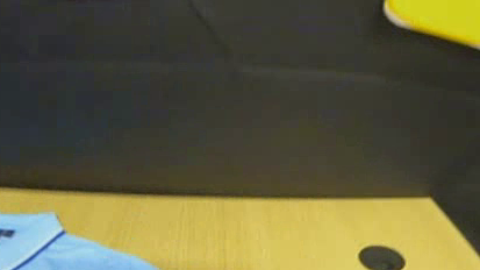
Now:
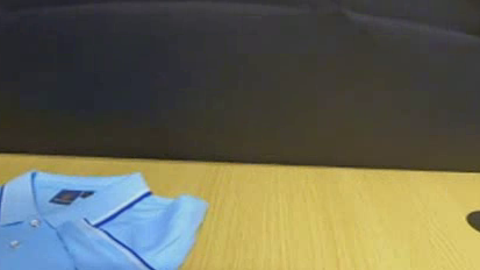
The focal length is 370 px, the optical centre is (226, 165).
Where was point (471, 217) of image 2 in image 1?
[364, 253]
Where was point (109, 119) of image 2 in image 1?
[21, 158]
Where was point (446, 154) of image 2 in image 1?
[353, 182]
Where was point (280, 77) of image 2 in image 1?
[177, 122]
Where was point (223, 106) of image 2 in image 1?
[125, 148]
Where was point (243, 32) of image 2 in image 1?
[136, 82]
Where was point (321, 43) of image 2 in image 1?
[216, 91]
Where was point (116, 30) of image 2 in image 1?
[16, 82]
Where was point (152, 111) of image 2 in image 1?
[59, 152]
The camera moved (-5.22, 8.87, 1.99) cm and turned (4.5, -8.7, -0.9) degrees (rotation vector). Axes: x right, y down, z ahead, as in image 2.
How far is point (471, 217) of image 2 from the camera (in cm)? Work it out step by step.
In image 1: (364, 253)
Lens distortion: too large to triangulate
Estimated depth ≈ 37.1 cm
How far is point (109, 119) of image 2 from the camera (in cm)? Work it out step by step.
In image 1: (21, 158)
Lens distortion: too large to triangulate
Estimated depth ≈ 45.1 cm
